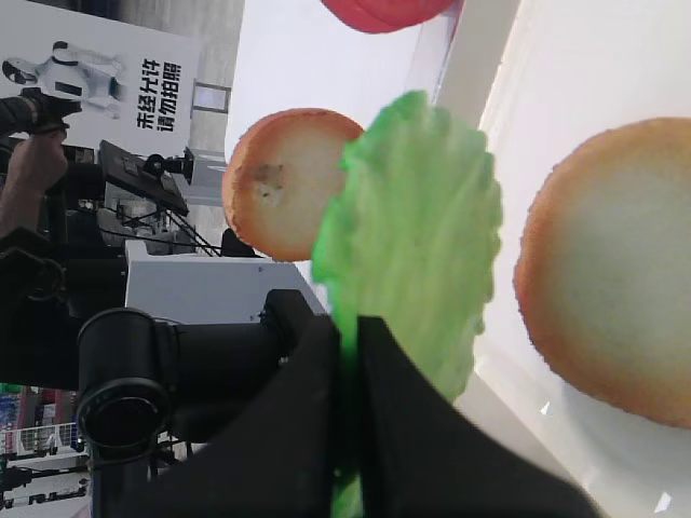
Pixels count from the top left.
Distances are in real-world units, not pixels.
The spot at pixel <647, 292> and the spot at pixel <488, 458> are 12.4 cm apart.
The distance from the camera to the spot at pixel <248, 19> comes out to 60.1 cm.
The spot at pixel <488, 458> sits 6.5 cm from the camera.
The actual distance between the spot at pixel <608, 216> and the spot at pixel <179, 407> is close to 34.0 cm.
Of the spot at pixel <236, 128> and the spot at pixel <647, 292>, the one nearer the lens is the spot at pixel <647, 292>.
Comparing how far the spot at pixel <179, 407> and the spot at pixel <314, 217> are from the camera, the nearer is the spot at pixel <314, 217>.
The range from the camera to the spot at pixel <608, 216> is 17.5 cm.
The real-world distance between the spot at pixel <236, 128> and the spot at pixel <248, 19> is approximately 12.2 cm.
